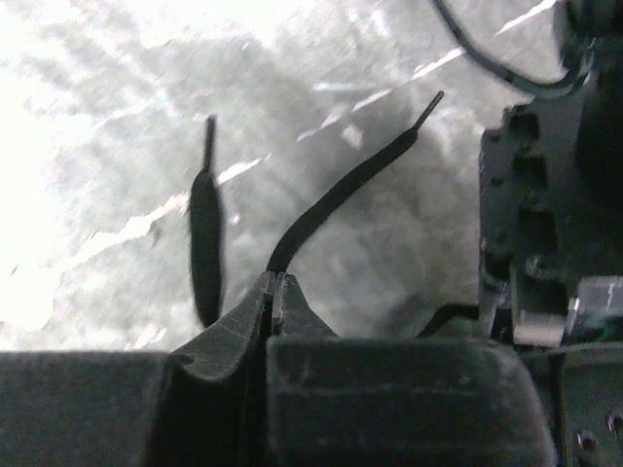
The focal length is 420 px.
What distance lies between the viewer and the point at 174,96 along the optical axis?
0.452 feet

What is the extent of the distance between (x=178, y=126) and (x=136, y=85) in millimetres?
18

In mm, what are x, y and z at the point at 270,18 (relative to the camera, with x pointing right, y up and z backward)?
(-14, 74, -145)

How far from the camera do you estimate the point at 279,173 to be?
0.499ft

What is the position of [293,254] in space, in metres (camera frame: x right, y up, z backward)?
(-0.007, -0.008, -0.157)

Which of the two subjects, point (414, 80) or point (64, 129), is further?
point (414, 80)

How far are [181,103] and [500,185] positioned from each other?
10.2 centimetres

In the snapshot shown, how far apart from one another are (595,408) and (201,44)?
0.191 meters

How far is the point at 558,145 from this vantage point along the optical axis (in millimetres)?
113

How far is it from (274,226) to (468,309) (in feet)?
0.309

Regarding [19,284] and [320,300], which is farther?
[320,300]

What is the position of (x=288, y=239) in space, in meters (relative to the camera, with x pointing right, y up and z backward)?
(-0.009, -0.002, -0.156)

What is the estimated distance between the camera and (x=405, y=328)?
176 millimetres

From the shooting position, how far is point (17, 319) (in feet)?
0.427

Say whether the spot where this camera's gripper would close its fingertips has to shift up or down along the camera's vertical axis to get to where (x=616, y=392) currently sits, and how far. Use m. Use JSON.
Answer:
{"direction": "down", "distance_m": 0.042}

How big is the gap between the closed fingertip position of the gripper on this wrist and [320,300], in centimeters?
2.2

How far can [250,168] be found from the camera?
148mm

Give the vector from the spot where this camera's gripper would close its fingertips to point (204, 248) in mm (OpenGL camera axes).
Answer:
(-26, 13, 2)

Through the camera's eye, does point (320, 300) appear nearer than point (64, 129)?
No

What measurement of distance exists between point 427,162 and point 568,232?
8.1 cm

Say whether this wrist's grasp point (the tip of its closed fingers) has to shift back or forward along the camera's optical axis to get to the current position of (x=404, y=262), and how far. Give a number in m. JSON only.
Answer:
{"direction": "forward", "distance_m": 0.024}

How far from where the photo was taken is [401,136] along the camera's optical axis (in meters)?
0.166

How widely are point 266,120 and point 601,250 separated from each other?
0.347 feet

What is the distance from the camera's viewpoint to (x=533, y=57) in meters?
0.181

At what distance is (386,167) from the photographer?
6.50 inches
